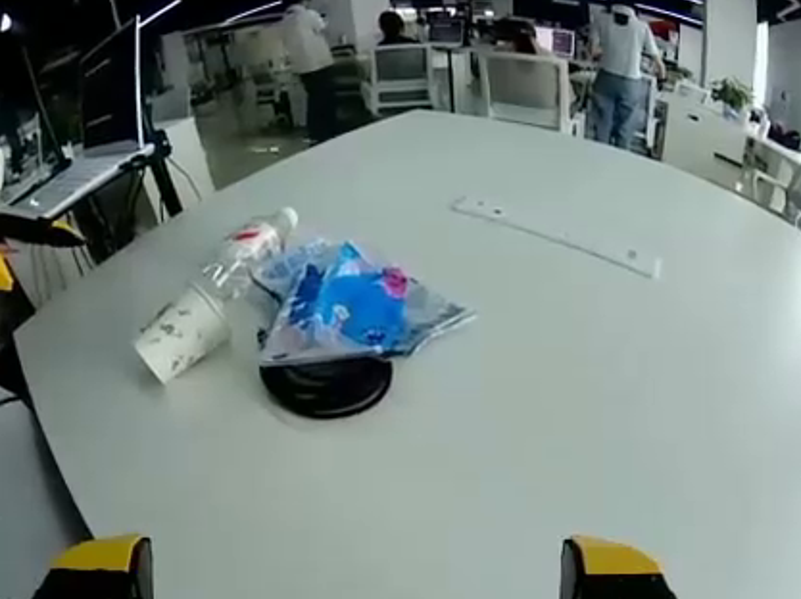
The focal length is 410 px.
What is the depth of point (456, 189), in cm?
57.7
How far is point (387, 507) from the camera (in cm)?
25.3
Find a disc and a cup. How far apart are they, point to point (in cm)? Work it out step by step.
Disc: pixel (327, 386), depth ≈ 32.2 cm
Cup: pixel (175, 331), depth ≈ 33.6 cm
Difference across the image ≈ 14.4 cm
Depth difference = 33.6 − 32.2 = 1.4 cm
Distance = √(difference across the image² + depth difference²) = √(14.4² + 1.4²) = 14.5 cm
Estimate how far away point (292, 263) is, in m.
0.425
